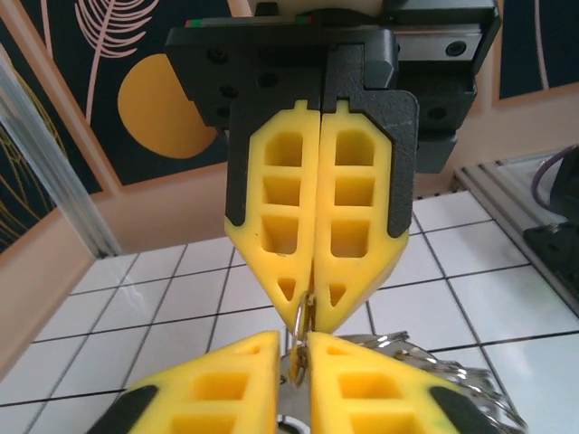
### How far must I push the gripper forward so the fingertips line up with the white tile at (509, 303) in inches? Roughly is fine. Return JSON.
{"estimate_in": 9}

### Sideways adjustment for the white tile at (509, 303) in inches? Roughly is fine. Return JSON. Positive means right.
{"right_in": 9}

